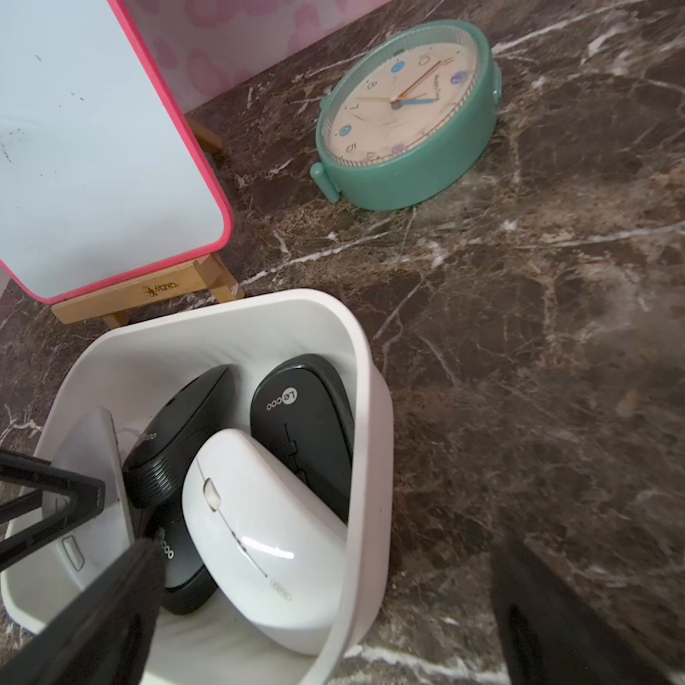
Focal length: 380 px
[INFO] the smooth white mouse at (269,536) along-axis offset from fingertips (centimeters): 5.3
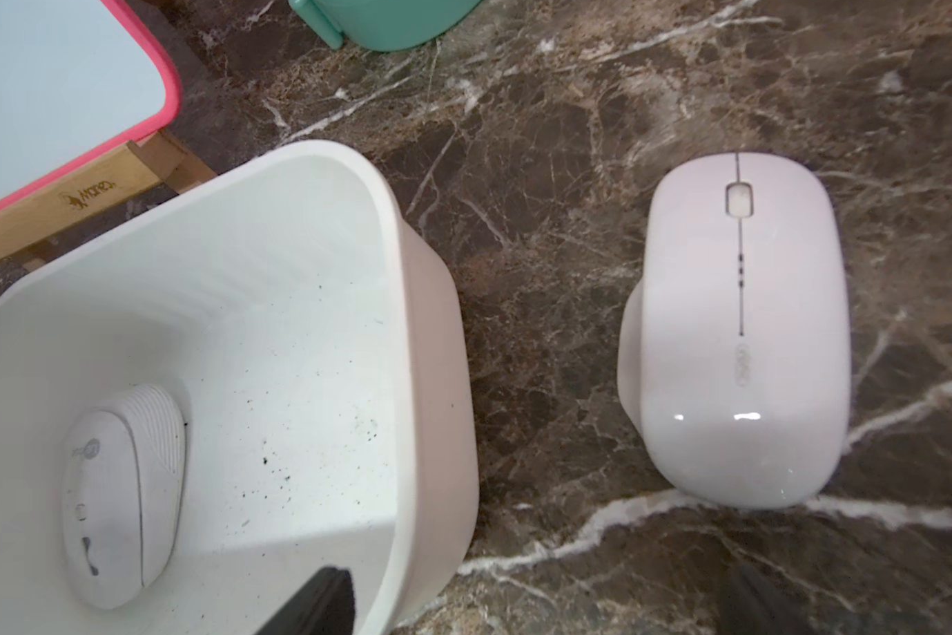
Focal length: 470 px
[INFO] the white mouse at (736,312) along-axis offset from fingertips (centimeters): 6.0
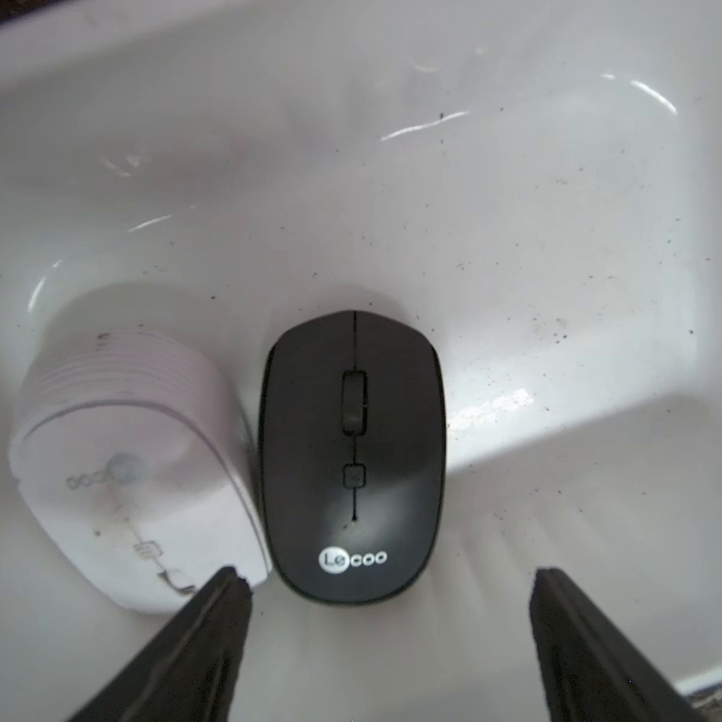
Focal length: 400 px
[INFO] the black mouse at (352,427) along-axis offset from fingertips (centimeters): 3.3
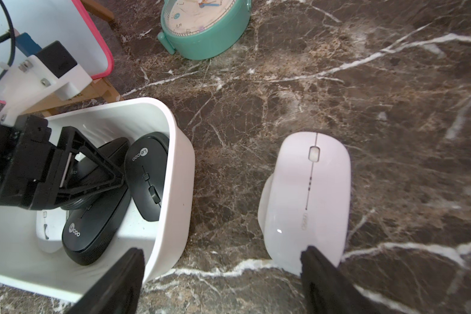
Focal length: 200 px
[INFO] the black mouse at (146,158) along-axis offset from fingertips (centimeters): 12.6
